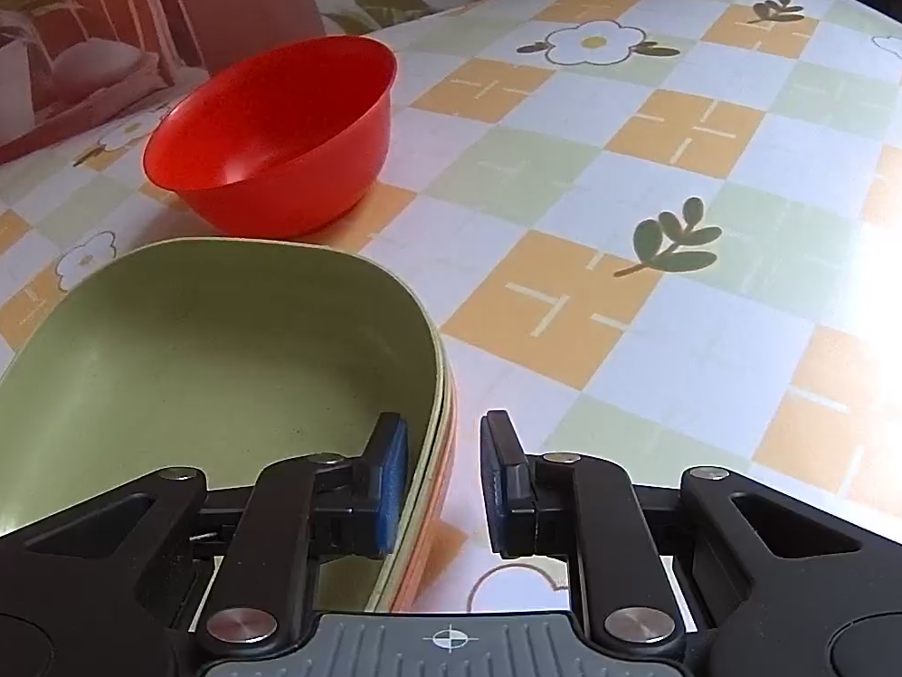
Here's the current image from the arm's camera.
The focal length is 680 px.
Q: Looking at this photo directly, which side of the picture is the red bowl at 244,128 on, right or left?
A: left
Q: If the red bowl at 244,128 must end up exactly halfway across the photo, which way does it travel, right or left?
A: right
